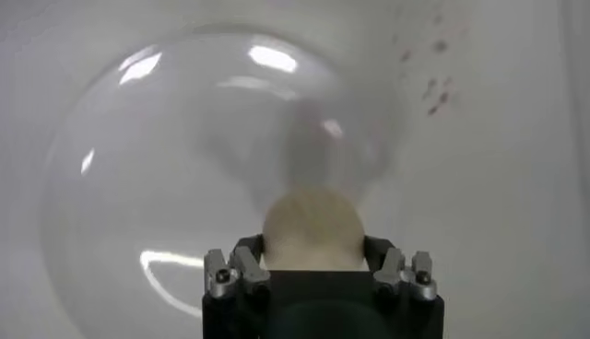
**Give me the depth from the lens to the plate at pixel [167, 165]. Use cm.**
28.7 cm

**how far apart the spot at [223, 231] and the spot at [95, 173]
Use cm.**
12.8 cm

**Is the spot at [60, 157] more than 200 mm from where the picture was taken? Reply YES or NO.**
YES

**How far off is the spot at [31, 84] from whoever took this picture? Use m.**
0.282 m

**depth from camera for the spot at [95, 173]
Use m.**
0.274 m

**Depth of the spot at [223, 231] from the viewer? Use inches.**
11.5 in

